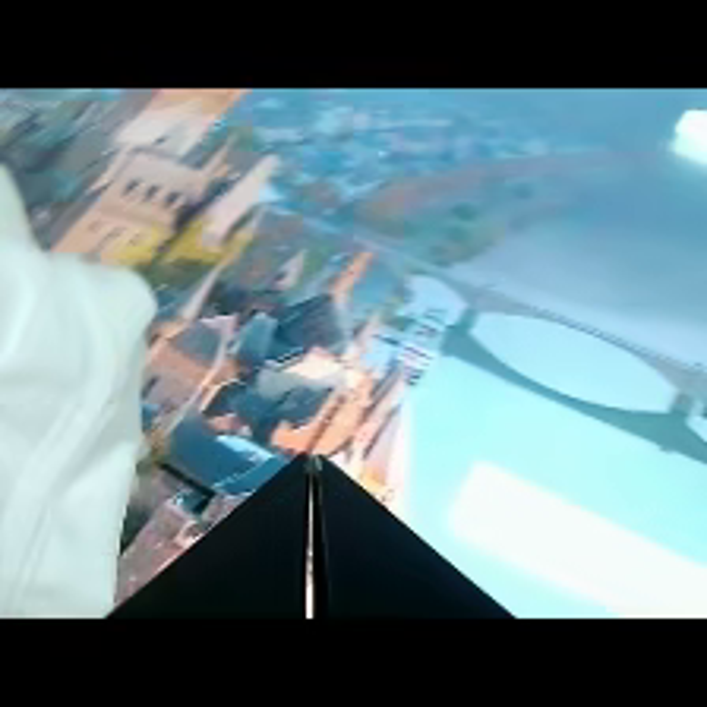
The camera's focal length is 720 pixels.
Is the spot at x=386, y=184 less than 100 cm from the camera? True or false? true
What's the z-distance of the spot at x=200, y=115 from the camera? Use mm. 717 mm
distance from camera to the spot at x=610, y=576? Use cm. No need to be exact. 45 cm
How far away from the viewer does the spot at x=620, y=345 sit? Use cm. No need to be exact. 53 cm
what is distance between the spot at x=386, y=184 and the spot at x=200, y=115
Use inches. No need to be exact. 8 in
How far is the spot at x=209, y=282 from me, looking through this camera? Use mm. 605 mm
